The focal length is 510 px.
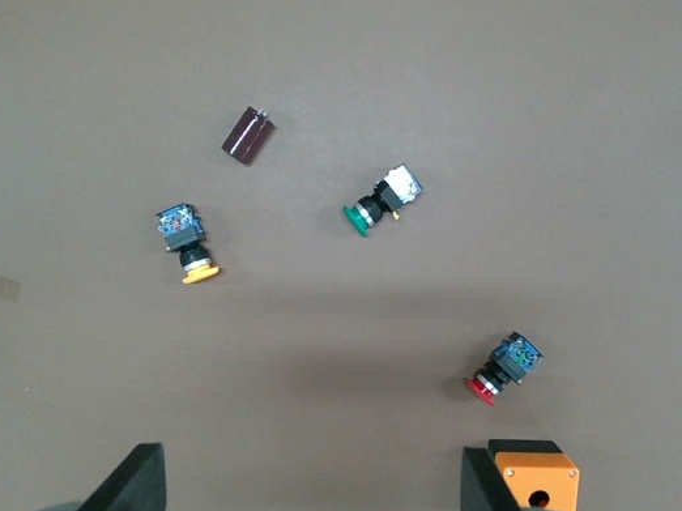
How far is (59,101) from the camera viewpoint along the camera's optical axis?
536 millimetres

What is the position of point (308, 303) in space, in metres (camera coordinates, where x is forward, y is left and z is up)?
(0.549, 0.035, -0.053)

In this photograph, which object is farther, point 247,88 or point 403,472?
point 403,472

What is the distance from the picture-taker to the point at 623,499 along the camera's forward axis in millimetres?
560

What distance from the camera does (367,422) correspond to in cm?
56.0

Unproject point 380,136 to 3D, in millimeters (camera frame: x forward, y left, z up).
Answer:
(529, -42, 123)

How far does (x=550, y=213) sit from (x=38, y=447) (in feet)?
2.065

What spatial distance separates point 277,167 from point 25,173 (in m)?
0.270

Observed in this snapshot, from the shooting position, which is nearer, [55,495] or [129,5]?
[129,5]

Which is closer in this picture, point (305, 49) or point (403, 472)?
point (305, 49)

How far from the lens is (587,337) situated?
54.4 centimetres

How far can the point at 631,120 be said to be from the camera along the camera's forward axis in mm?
520

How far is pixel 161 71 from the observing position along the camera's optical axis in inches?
20.85

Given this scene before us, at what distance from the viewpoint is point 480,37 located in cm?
51.7

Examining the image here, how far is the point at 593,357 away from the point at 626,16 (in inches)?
14.03

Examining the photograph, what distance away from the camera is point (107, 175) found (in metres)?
0.542

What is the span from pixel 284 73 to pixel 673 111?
405 mm

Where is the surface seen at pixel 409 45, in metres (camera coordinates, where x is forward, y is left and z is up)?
(0.519, -0.070, 0.214)

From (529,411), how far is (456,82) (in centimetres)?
36.4

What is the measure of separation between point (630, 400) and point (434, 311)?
24.4 cm

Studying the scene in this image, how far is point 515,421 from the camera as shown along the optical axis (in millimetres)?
555
